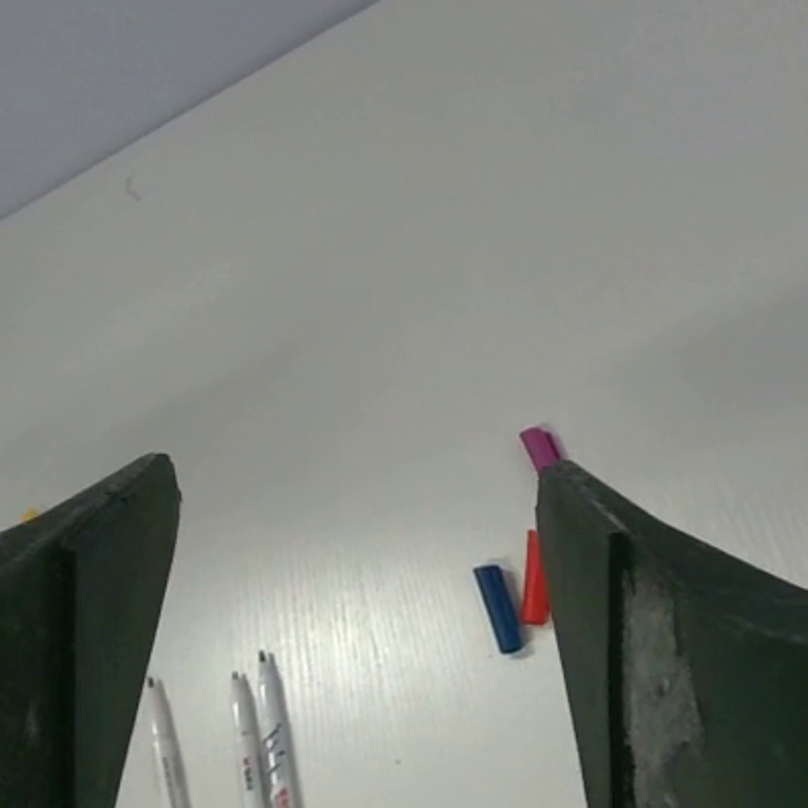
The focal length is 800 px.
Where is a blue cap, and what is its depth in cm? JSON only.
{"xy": [491, 583], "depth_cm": 36.5}
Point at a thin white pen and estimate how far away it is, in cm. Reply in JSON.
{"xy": [275, 725], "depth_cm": 38.8}
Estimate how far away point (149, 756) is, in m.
0.42
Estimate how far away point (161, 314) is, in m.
0.57
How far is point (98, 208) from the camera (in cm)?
66.4
